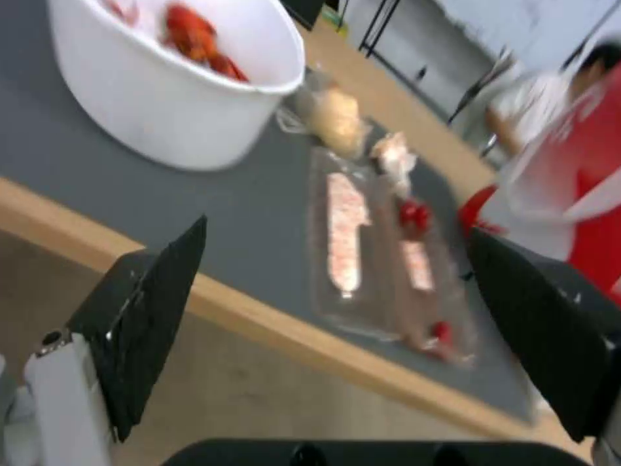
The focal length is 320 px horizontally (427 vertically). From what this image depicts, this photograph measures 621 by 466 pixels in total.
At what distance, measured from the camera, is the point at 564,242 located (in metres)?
0.398

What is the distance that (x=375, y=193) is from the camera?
459mm

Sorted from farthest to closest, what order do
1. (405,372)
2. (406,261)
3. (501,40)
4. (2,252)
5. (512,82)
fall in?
(501,40) > (512,82) > (2,252) > (406,261) > (405,372)

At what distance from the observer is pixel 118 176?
247mm

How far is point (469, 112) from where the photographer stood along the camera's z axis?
85.59 inches

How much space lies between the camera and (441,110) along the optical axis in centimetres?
322.2

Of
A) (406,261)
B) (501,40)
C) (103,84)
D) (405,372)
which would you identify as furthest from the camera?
(501,40)

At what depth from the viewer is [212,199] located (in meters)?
0.291

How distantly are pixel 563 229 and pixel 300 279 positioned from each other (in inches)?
13.66

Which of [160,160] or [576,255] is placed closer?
[160,160]

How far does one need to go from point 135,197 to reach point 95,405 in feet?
0.699

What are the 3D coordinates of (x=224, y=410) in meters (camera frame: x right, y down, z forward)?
(-0.258, 0.399, 0.949)

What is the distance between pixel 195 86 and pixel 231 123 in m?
0.046

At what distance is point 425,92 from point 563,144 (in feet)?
9.917

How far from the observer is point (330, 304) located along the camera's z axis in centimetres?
31.2

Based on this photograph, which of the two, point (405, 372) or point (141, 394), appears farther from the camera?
point (405, 372)

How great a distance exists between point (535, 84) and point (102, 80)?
2287 millimetres

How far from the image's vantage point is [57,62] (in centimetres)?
26.3

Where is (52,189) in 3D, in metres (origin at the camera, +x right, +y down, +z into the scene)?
(-0.176, -0.022, 0.215)

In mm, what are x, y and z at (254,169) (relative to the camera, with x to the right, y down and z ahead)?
(-60, -51, 344)

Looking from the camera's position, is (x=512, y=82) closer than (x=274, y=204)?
No

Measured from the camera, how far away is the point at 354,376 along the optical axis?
11.87 inches

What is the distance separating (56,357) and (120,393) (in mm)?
14
